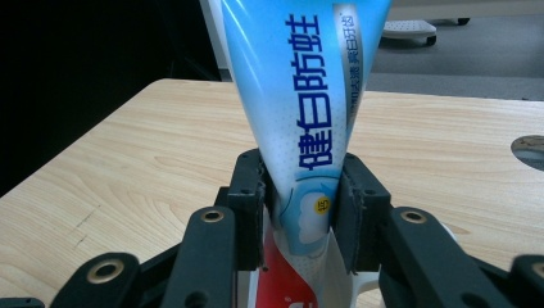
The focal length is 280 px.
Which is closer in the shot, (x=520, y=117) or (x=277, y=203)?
(x=277, y=203)

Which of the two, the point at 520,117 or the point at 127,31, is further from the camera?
the point at 127,31

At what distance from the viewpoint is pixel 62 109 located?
45.68 inches

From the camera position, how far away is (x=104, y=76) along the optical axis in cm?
125.4

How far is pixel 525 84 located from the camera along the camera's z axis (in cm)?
126.2

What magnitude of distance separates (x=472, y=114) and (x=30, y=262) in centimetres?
46.9

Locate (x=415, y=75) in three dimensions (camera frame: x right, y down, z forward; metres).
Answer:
(0.769, -0.425, 1.476)

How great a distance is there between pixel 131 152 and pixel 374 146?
0.297 metres

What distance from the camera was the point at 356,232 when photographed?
76mm

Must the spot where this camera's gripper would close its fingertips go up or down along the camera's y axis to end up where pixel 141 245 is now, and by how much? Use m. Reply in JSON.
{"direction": "down", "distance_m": 0.074}

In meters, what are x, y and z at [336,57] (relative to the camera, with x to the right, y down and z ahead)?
(0.018, -0.027, 0.078)

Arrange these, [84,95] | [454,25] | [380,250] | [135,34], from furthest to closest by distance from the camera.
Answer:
[454,25]
[135,34]
[84,95]
[380,250]

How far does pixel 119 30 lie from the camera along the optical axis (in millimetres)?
1241

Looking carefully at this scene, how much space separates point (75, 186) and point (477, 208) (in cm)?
41.4

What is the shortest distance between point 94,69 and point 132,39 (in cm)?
23.1

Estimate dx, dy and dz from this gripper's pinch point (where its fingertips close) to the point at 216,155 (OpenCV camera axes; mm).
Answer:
(-73, -7, 212)

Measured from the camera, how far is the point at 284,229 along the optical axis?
87 millimetres

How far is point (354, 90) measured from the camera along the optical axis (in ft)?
0.266

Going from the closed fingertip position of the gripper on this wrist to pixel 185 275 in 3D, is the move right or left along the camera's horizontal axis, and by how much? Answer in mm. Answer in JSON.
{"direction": "left", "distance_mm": 25}

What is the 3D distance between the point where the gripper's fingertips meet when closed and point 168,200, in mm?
210

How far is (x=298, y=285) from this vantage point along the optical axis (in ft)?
0.297

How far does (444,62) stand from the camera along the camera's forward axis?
151.9cm

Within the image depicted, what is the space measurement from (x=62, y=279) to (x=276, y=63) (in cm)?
27.9

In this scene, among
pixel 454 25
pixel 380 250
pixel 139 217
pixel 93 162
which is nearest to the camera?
pixel 380 250

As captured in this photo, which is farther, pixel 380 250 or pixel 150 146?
pixel 150 146

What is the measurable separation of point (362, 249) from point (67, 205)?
1.124ft

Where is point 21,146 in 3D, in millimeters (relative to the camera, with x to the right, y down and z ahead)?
(-961, -30, 1063)
